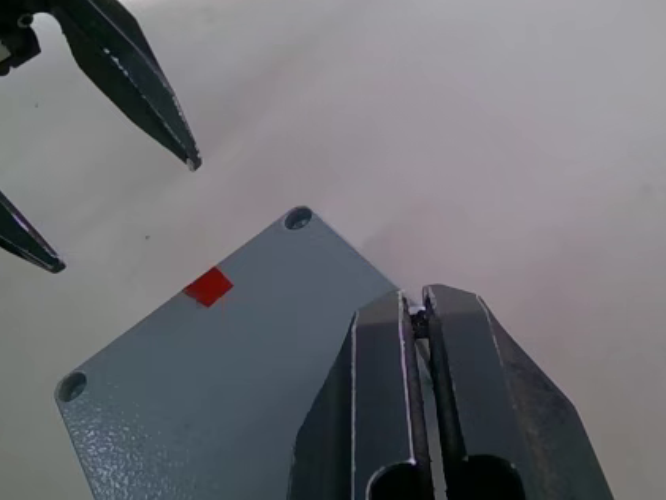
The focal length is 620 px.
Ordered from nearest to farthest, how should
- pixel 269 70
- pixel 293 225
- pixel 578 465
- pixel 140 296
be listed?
pixel 578 465 < pixel 293 225 < pixel 140 296 < pixel 269 70

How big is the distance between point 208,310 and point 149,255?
0.11 meters

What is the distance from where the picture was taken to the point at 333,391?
0.08 metres

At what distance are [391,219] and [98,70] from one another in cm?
10.3

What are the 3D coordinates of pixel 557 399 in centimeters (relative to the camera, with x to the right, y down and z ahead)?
(2.6, 1.7, 7.0)

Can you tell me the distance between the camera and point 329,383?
0.263ft

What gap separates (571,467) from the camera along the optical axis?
6.1 cm

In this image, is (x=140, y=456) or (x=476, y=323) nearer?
(x=476, y=323)

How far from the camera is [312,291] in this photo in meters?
0.13

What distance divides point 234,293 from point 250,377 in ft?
0.07

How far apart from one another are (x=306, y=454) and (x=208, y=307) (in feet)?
0.25

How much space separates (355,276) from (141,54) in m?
0.09

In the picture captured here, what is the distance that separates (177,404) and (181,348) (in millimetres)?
13

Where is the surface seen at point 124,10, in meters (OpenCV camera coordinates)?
(-0.057, -0.065, 0.173)

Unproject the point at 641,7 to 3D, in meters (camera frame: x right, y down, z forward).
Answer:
(0.134, -0.106, 0.262)

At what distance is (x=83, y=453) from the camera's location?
0.402ft

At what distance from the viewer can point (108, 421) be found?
12.6cm

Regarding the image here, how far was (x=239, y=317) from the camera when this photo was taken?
135 millimetres

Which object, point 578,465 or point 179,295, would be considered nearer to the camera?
point 578,465

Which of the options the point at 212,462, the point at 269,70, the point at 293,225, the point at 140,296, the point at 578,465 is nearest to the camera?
the point at 578,465

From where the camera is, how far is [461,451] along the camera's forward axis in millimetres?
63

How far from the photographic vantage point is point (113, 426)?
0.410 feet

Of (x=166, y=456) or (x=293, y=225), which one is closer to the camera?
(x=166, y=456)
